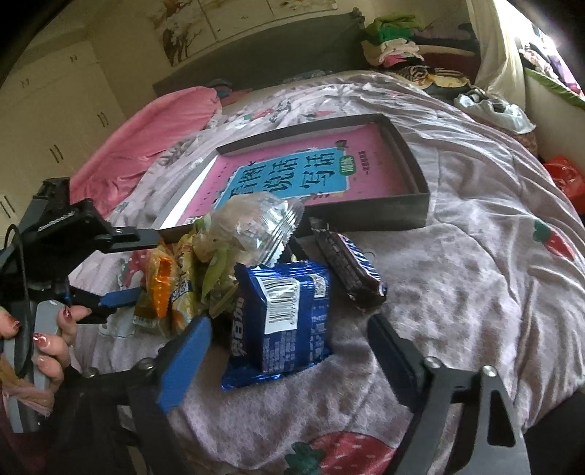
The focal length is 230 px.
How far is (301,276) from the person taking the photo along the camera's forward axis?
122 mm

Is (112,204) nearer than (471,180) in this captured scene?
No

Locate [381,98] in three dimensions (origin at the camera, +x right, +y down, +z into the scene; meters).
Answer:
(0.243, -0.418, 0.451)

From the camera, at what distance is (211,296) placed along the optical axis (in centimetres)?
14.7

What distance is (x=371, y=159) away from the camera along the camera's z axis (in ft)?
0.797

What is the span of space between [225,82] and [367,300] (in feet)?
7.276

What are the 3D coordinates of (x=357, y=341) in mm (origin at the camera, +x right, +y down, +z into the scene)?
(40, 52, 125)

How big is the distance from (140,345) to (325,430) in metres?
0.183

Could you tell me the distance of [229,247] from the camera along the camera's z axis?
0.152 meters

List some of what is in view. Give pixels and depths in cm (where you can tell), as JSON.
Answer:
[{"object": "clear plastic cup pack", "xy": [263, 226]}, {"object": "blue biscuit pack", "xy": [285, 321], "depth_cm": 11.0}, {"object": "grey-pink quilt", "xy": [475, 277], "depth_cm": 11.6}, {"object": "shallow dark box", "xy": [413, 171], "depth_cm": 18.1}, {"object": "red bag", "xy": [563, 175]}, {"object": "pink blanket", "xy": [146, 135], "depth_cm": 63.9}]

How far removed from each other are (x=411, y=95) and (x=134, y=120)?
3.347ft

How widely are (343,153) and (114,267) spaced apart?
1.243ft

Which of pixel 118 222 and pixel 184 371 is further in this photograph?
pixel 118 222

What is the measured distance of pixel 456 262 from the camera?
129 millimetres

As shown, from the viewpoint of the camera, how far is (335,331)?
0.136m

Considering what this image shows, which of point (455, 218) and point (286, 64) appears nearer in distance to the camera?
point (455, 218)

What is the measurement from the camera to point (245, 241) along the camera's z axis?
0.430 feet

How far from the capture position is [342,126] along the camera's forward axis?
12.12 inches
